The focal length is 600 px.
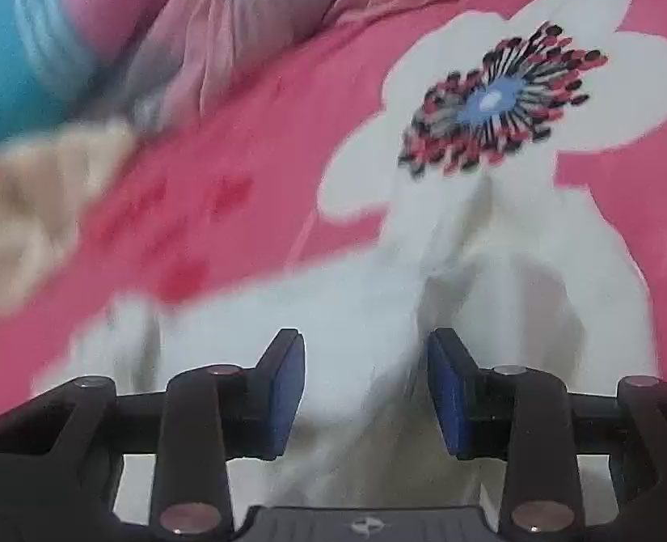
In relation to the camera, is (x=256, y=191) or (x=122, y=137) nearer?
(x=256, y=191)

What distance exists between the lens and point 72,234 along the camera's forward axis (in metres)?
0.621

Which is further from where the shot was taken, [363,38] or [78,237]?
[78,237]

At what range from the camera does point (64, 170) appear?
0.633 m

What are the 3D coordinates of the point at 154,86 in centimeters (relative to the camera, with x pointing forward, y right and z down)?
(65.8, -21.1, -20.9)

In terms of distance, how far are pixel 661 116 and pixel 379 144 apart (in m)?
0.188

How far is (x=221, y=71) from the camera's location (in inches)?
23.56

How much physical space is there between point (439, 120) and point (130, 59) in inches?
17.92

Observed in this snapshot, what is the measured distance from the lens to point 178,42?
0.625 meters

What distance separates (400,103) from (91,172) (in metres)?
0.406

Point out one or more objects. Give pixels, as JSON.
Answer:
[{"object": "white garment", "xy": [535, 293]}]

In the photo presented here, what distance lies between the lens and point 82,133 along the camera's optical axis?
64.4cm

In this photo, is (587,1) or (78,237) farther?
(78,237)

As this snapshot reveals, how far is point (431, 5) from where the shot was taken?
48.2 centimetres

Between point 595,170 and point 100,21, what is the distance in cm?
58.6

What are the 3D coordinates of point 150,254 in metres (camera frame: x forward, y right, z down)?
(0.474, -0.147, -0.011)

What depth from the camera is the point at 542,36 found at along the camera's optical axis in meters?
0.354

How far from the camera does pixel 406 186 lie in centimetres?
33.1
